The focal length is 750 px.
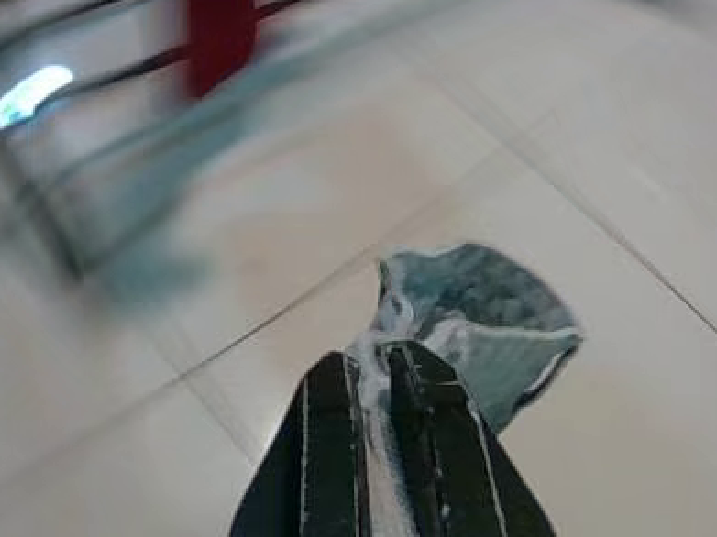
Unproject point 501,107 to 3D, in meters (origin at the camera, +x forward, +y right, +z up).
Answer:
(1.018, 0.194, 0.220)

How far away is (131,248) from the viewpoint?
33.03 inches

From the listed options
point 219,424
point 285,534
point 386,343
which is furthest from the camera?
point 219,424

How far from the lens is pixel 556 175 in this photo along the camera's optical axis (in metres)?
0.973

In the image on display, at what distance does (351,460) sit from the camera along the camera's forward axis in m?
0.081

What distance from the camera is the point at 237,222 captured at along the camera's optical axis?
87.2 cm

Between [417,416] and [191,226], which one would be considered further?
[191,226]

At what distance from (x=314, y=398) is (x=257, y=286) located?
29.71 inches

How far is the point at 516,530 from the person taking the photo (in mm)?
75

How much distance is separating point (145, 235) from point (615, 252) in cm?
56.8

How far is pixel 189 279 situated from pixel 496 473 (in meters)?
0.773

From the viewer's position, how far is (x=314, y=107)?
0.970 m

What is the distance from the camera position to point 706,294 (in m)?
0.917

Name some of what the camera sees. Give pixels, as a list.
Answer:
- denim (475, 310)

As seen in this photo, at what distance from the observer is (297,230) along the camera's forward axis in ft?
2.875

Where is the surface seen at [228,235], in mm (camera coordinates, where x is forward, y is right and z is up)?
(863, -153, 39)

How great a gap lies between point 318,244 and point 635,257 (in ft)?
1.289

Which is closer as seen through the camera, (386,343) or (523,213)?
(386,343)
